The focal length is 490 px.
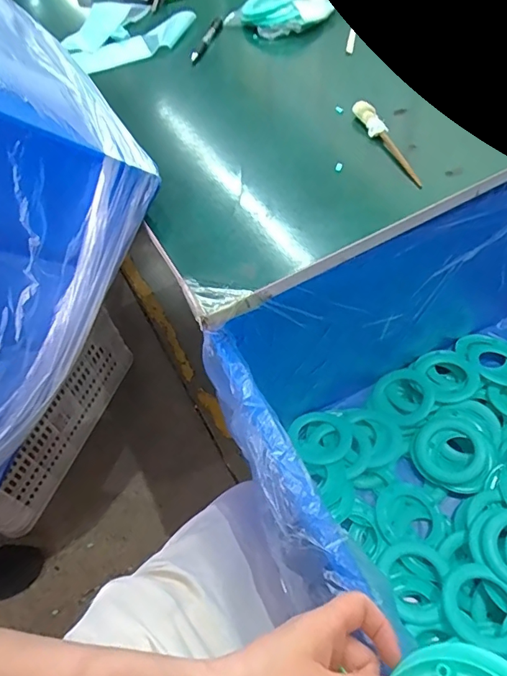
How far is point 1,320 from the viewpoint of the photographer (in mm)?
551

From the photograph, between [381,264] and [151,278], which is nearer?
[381,264]

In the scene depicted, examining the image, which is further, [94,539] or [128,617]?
[94,539]

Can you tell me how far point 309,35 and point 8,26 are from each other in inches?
20.03

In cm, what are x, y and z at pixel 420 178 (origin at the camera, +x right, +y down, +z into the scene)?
(19.5, -18.5, 56.4)

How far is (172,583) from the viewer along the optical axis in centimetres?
46.9

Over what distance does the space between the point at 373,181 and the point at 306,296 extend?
15.5 cm

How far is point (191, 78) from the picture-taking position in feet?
2.578

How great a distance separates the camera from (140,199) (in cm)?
53.5

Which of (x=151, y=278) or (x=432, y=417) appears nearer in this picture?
(x=432, y=417)

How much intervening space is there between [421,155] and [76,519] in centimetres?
102.3

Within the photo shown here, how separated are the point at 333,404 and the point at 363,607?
0.560m

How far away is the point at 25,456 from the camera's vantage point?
102.6 cm

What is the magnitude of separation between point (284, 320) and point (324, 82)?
0.503 metres

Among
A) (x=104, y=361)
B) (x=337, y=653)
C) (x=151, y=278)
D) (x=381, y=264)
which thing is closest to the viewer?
(x=337, y=653)

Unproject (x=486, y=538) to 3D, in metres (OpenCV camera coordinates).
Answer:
(0.328, 0.283, 0.683)

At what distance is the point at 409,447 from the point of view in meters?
0.806

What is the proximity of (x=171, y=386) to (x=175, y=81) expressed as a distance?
0.765 m

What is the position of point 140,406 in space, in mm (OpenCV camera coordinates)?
(-299, 181, 1280)

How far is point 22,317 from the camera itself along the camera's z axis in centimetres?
56.4

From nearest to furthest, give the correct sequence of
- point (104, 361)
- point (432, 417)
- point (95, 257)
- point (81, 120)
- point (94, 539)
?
point (81, 120)
point (95, 257)
point (432, 417)
point (94, 539)
point (104, 361)

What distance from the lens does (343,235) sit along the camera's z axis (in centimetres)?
52.2

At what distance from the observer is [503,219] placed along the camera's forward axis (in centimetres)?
67.4
